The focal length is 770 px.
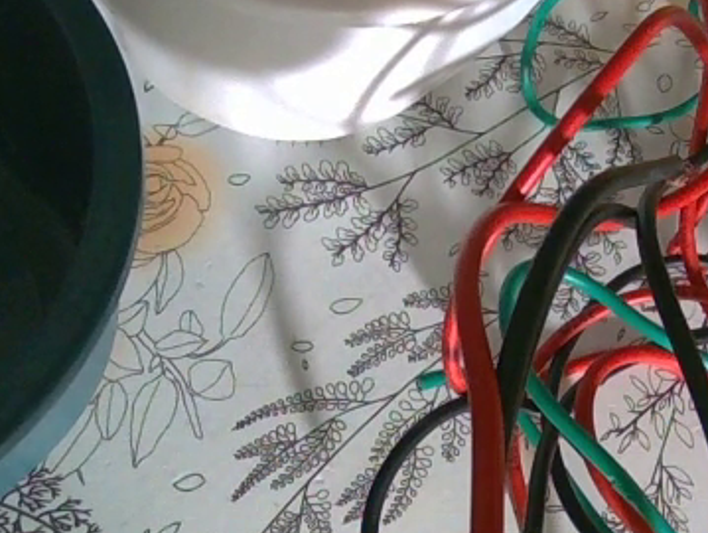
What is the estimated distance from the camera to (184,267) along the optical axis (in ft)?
0.549

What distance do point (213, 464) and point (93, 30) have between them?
8.3 centimetres

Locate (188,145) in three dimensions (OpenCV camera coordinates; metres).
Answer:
(-0.036, -0.027, 0.178)

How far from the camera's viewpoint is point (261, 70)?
0.467ft

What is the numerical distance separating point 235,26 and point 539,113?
0.307ft

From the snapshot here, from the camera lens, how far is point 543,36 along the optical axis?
20.3 centimetres

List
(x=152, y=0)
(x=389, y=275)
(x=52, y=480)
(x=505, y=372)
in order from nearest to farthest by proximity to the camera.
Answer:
(x=505, y=372)
(x=152, y=0)
(x=52, y=480)
(x=389, y=275)

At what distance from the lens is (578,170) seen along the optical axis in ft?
0.623

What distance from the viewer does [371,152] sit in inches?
7.22

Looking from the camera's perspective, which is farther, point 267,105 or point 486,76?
point 486,76

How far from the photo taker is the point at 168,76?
15.8cm

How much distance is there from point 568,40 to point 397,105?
0.062 meters

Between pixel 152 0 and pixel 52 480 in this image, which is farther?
pixel 52 480

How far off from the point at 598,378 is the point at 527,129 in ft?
0.217

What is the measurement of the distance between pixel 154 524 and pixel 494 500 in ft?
0.313

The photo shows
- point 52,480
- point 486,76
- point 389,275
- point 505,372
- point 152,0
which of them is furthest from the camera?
point 486,76

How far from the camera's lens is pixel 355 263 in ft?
0.567

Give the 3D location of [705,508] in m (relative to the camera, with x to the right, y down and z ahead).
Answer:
(0.079, 0.055, 0.163)

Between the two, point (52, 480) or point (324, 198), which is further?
point (324, 198)

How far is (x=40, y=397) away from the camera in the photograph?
0.092 m

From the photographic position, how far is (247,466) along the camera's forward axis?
15.4 cm

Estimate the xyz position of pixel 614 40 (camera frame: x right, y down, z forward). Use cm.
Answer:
(7.2, -6.3, 20.7)
